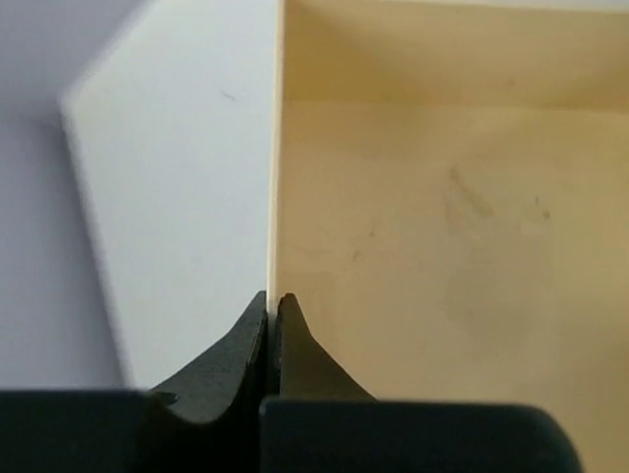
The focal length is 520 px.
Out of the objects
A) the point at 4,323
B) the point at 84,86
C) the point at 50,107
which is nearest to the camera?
the point at 4,323

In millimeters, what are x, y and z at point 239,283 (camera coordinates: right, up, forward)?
(-66, -41, 449)

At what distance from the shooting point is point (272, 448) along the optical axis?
0.104 ft

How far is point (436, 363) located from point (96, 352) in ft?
1.636

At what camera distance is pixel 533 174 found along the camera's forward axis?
0.650 ft

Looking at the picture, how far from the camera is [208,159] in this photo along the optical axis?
47.2cm

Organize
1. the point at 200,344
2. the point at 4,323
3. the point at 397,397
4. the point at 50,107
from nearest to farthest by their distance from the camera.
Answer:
the point at 397,397
the point at 200,344
the point at 4,323
the point at 50,107

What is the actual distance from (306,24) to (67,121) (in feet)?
1.833

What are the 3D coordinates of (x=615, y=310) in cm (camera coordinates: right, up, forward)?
(11.0, -2.7, 19.1)

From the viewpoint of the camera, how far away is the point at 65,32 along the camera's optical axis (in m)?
0.542

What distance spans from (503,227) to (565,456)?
0.566 feet

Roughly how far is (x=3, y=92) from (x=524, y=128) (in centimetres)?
61.2

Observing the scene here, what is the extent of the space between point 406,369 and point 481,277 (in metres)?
0.044

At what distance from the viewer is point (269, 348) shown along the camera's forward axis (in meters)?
0.108

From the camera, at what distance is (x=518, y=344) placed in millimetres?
190

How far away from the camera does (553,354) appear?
190 millimetres

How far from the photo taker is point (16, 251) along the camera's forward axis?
56.2 centimetres

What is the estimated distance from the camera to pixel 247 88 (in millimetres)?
445

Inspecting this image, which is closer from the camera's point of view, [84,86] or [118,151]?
[118,151]

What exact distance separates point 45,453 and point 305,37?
146mm

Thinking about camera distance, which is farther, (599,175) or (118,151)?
(118,151)

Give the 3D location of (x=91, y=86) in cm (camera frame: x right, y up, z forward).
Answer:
(-25.9, 17.4, 58.5)
